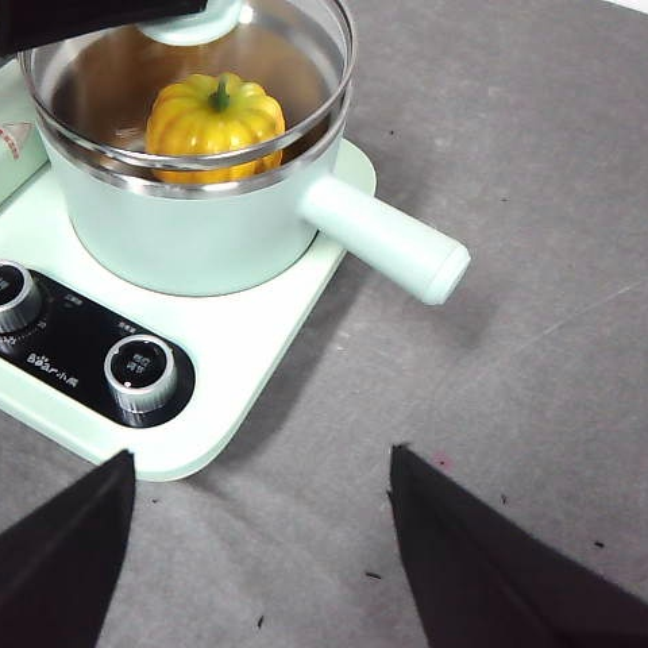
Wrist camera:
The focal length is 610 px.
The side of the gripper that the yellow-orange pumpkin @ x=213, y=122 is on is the left.
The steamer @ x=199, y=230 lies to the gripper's left.
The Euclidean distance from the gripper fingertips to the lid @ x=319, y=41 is 26.0 cm.
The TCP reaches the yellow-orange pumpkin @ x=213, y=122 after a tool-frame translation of 2.6 cm left, 5.3 cm up and 24.5 cm forward.
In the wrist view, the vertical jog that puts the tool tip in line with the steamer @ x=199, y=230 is 0.9 cm up.
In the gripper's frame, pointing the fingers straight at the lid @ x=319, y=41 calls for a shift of 2.9 cm right and 9.3 cm up.
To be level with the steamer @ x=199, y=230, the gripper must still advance 17.6 cm.
